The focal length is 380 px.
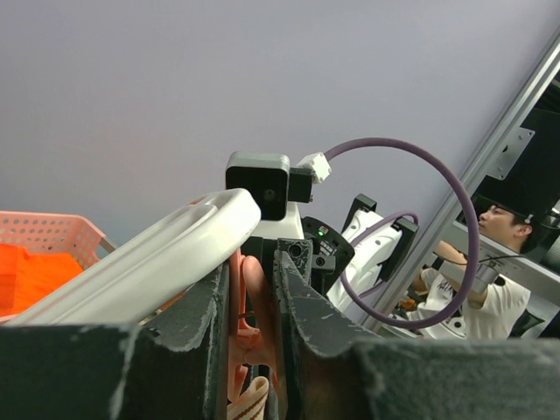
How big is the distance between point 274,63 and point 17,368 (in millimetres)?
695

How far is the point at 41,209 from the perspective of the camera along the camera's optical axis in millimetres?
694

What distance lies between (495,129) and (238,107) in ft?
1.56

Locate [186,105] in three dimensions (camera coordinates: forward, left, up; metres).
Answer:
(0.672, 0.169, 0.189)

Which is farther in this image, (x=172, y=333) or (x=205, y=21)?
(x=205, y=21)

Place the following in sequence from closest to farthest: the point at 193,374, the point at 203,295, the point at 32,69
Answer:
the point at 193,374 < the point at 203,295 < the point at 32,69

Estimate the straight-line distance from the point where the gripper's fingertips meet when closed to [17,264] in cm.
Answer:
50.8

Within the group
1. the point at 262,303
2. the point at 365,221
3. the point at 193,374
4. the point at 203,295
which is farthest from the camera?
the point at 365,221

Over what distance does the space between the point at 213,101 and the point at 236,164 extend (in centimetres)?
46.3

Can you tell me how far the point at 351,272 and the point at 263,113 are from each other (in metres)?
0.36

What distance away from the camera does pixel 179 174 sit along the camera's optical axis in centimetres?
69.8

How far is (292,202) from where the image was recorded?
0.901ft

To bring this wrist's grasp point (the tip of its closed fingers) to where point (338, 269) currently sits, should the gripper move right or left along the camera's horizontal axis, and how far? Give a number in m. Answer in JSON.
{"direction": "right", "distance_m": 0.059}

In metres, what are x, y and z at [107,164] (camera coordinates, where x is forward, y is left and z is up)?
(0.684, 0.324, 0.084)

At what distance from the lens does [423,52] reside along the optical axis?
2.249 ft

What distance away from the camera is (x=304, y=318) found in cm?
8.3

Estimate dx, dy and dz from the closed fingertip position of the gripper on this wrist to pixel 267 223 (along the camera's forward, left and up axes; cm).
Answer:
(12.2, -0.1, 1.0)

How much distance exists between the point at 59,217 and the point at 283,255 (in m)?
0.57

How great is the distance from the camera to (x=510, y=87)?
0.71 m

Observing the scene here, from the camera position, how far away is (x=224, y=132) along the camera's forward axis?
2.259 feet

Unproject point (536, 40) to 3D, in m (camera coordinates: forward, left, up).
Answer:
(0.698, -0.453, 0.300)

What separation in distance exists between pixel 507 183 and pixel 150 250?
89.7 cm

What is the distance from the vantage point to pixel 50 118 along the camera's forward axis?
65.8 centimetres

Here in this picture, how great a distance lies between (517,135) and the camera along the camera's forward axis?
823 mm

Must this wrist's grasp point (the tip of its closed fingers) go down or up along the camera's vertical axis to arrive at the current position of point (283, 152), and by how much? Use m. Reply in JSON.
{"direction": "up", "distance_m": 0.126}

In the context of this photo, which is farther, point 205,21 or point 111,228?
point 111,228

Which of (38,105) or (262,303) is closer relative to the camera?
(262,303)
